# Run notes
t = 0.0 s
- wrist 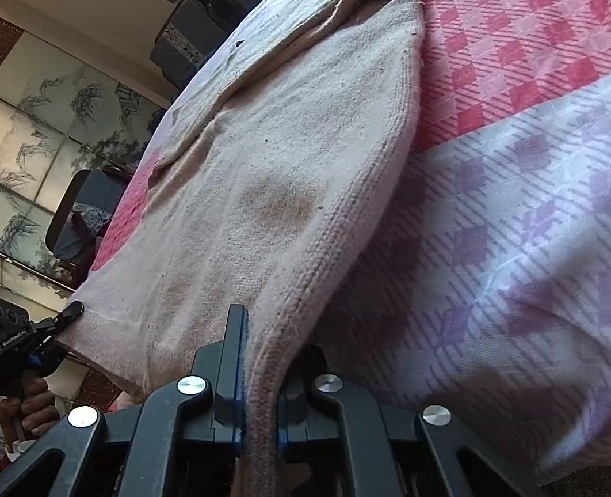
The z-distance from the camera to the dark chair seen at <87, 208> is 1571 mm.
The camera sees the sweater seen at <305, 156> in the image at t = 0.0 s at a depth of 181 mm.
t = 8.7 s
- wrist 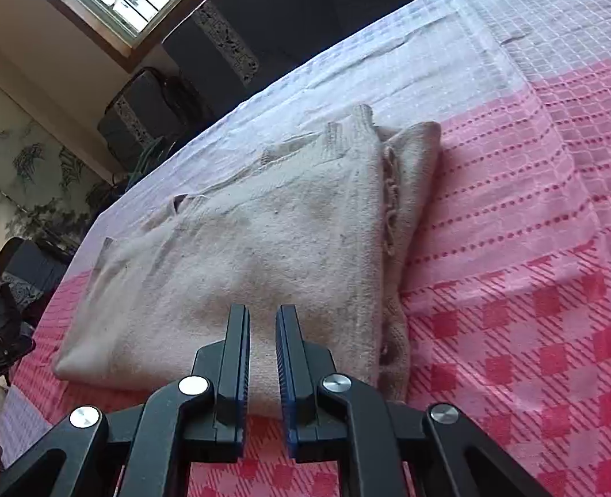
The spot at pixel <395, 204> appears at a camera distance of 192 mm.
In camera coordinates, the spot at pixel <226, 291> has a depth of 224 mm.
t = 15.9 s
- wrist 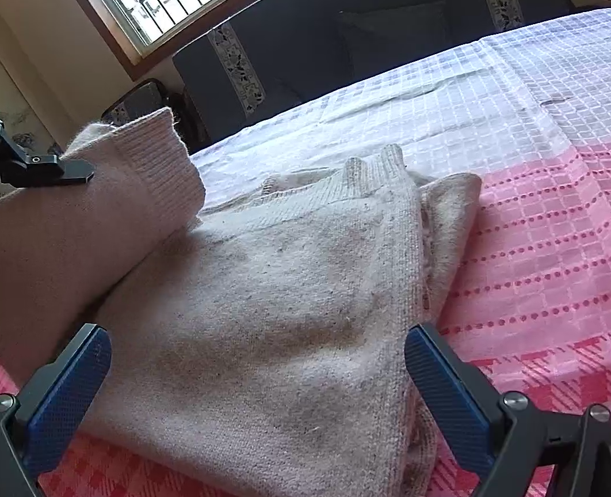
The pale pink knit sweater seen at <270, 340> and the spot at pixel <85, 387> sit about 100 mm from each other.
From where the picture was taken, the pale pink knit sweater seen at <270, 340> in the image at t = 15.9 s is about 171 mm away.
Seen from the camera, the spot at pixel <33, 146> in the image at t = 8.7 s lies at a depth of 1645 mm.
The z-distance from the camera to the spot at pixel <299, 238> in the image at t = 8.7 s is 210 mm.
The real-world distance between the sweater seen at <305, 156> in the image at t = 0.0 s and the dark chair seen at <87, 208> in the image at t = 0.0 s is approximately 1790 mm.
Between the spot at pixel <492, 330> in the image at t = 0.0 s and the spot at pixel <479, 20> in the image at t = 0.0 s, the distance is 137 mm.
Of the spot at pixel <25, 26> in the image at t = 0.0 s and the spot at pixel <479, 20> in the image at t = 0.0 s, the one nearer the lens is the spot at pixel <479, 20> in the image at t = 0.0 s.
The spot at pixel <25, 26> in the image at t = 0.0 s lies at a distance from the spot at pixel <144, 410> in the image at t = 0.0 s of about 2696 mm.
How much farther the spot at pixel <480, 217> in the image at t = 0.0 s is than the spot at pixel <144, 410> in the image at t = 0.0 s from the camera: 31 mm.
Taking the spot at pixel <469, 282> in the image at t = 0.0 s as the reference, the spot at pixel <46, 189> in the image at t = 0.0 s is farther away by 1679 mm.
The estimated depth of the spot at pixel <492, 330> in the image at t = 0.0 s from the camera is 84 mm.
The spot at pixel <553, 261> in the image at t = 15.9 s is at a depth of 148 mm.
